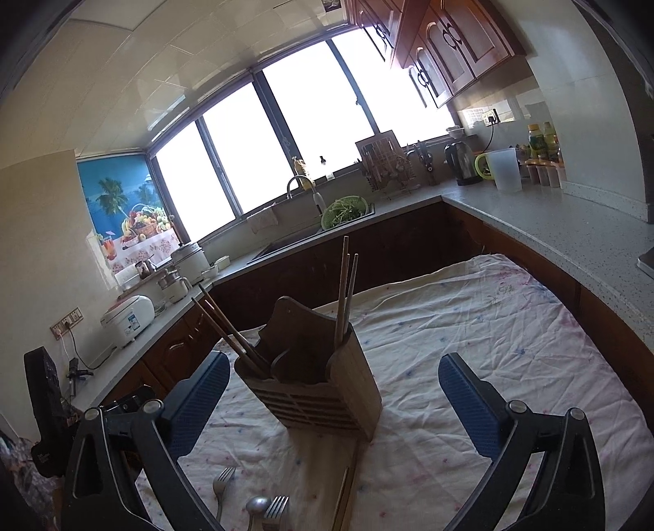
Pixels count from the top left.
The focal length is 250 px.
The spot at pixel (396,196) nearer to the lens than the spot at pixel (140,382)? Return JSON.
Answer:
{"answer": false}
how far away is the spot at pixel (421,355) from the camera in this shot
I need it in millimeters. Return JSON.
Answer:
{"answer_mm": 361}
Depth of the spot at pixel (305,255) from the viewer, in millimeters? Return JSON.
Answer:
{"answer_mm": 1323}
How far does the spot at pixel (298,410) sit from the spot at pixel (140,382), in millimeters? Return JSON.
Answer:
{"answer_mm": 999}
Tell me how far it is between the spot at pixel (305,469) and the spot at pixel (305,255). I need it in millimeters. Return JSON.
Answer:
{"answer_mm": 1139}
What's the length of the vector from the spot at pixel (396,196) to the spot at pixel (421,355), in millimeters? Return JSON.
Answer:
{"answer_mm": 1261}
